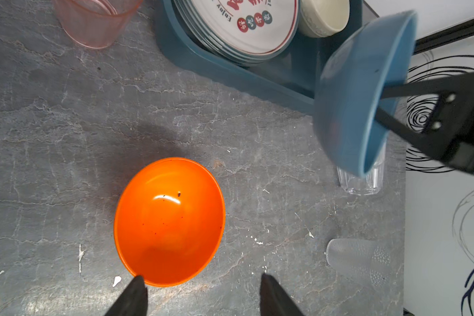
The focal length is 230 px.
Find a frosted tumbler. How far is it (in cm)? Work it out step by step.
Location: (358, 258)
Edges: (353, 279), (367, 240)
Apparent size = √((367 − 353)² + (279 − 240)²) = 41 px
Physical size ≈ 6.6 cm
Distance = focal length × physical size ÷ apparent size = 230 × 6.6 ÷ 41 = 37.0 cm
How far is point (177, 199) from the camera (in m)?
0.248
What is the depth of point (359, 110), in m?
0.149
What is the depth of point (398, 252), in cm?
58.4
